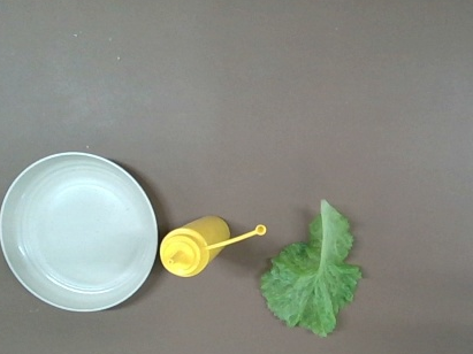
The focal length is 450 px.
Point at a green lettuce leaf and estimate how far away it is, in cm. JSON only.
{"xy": [310, 283], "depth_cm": 54.3}
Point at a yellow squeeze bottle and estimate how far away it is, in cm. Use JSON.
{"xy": [192, 245], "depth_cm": 41.3}
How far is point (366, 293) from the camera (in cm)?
57.0
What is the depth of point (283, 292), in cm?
55.2
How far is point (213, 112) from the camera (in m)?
0.546
